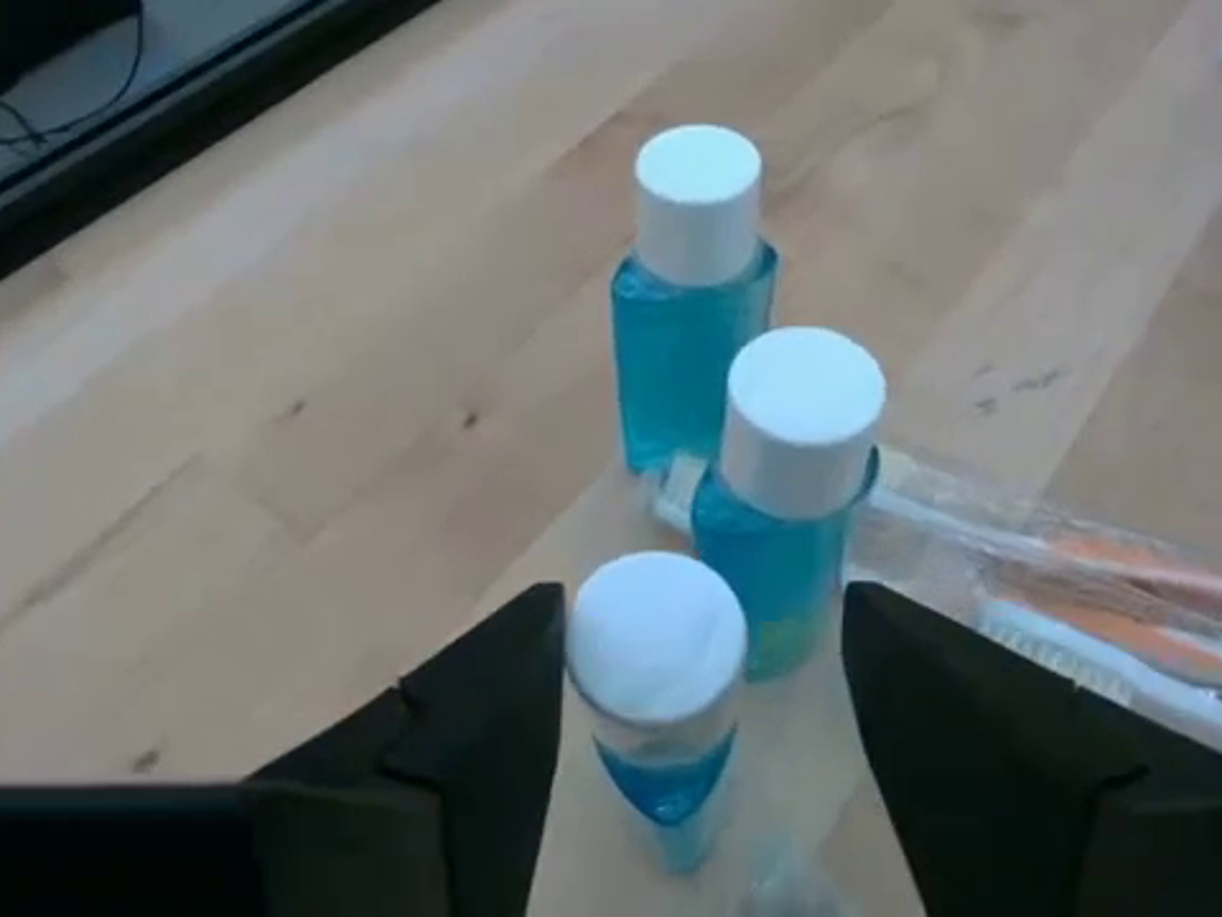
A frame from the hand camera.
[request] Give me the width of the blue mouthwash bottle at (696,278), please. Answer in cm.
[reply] About 3.3 cm.
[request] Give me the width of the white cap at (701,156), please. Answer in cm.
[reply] About 2.1 cm.
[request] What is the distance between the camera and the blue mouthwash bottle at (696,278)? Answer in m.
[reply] About 0.154 m from the camera.
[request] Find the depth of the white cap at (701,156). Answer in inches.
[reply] Approximately 5.6 in.
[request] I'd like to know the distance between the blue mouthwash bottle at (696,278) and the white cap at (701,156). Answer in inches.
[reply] approx 0.9 in
